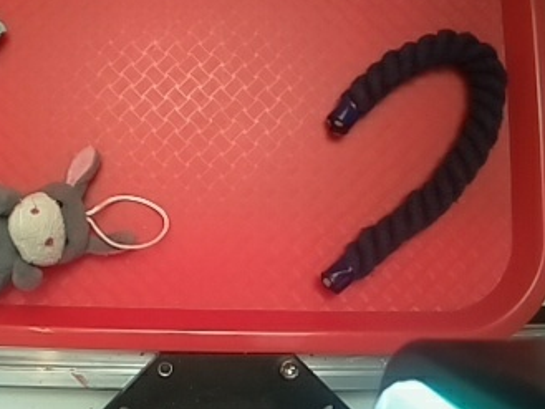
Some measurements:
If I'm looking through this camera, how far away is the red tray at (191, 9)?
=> 11.6 inches
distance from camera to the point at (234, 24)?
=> 11.7 inches
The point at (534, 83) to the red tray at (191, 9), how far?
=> 7.4 inches
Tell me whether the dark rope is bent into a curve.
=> Yes, it is curved.
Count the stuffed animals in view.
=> One stuffed animal
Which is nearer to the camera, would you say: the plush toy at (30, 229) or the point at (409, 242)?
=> The plush toy at (30, 229)
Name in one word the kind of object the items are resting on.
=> Tray
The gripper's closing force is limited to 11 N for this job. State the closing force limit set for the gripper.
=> The gripper's closing force limit is 11 N.
